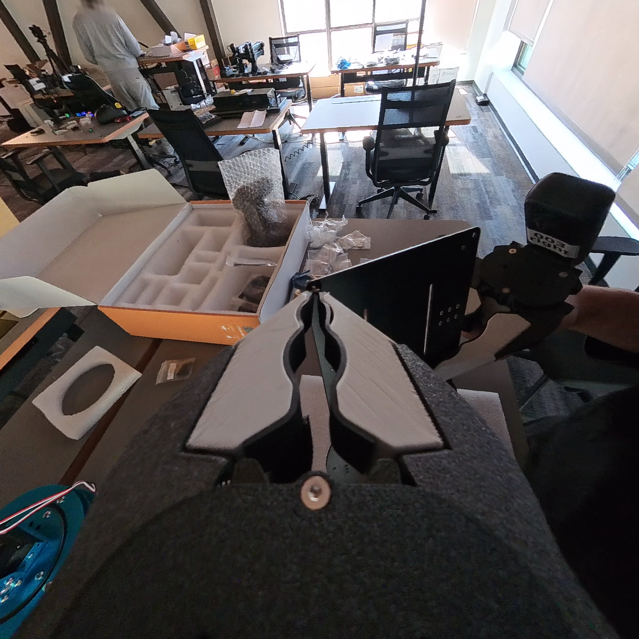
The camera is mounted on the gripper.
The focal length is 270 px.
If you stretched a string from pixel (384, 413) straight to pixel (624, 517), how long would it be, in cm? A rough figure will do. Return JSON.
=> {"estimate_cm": 30}
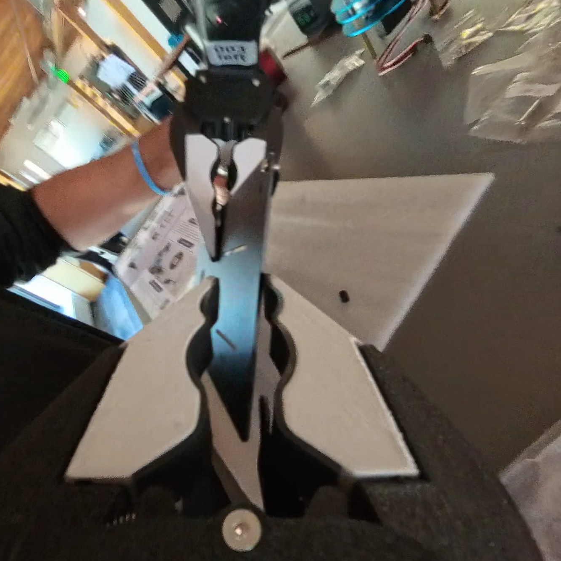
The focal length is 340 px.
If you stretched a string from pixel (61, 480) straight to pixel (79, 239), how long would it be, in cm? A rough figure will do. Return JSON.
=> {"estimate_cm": 44}
